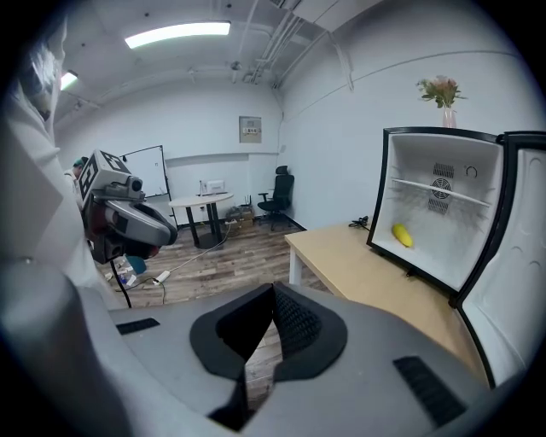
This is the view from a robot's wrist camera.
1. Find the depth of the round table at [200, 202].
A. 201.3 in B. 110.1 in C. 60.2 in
C. 60.2 in
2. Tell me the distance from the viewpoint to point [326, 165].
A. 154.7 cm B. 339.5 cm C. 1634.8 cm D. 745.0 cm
A. 154.7 cm
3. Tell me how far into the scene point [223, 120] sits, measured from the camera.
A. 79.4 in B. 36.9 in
A. 79.4 in
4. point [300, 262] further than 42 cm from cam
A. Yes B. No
A. Yes
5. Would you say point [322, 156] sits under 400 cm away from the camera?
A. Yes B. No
A. Yes
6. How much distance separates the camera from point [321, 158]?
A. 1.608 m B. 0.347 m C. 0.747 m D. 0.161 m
A. 1.608 m
